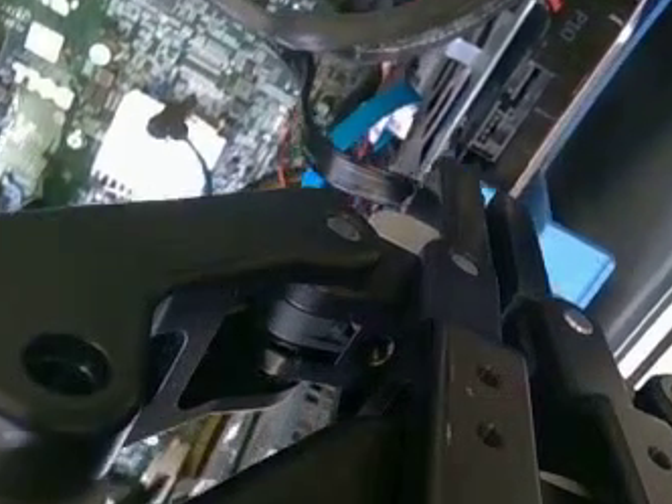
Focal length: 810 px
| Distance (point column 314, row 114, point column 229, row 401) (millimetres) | 238 |
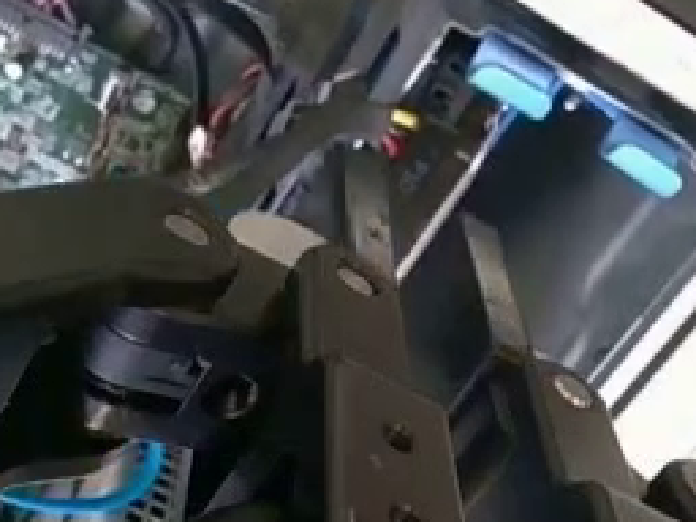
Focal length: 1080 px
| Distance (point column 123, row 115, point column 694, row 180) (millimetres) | 190 |
